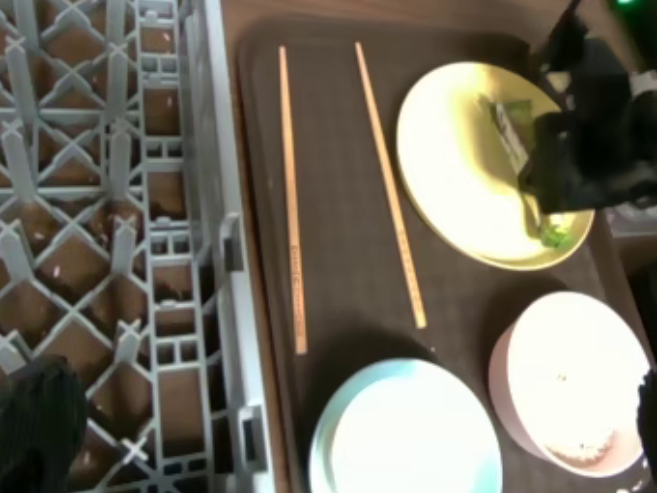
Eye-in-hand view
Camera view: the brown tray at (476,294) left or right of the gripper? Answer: It's right for the brown tray at (476,294).
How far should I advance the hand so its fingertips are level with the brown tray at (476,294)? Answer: That'd be 31.5cm.
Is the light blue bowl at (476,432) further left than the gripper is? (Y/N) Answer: N
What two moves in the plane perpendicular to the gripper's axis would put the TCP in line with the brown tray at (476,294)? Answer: You'd move 9.2cm to the right and 21.9cm down.
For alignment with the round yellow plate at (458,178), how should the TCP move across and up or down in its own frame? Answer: Shift 8.5cm to the right and 15.7cm down.
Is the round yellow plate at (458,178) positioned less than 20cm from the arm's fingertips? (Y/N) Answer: N
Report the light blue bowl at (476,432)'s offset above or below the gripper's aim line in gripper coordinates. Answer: You'd move 24.3cm down.
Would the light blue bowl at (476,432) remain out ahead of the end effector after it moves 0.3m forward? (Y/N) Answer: N
